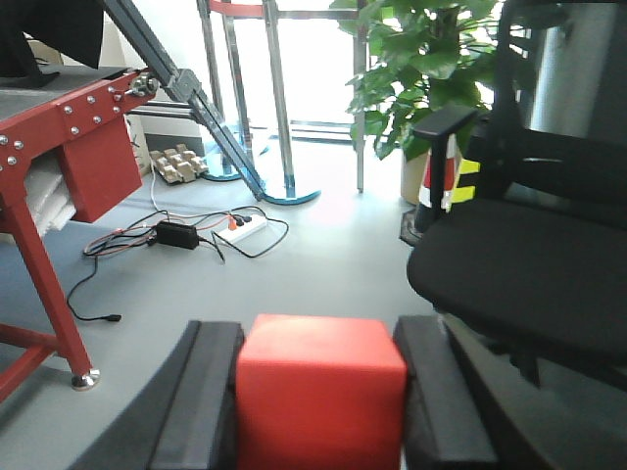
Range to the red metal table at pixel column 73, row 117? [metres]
1.22 m
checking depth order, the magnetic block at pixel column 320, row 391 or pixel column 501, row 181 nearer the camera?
the magnetic block at pixel column 320, row 391
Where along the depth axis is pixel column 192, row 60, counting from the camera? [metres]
2.50 m
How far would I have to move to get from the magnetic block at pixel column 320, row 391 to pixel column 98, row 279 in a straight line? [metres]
1.90 m
